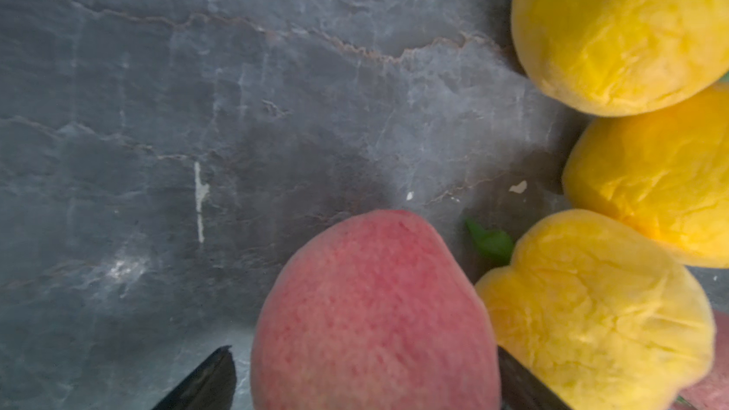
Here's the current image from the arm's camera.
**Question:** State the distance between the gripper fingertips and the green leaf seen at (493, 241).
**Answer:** 0.080 m

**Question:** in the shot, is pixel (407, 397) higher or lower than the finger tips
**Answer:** lower

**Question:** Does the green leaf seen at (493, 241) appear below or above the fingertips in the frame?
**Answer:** above

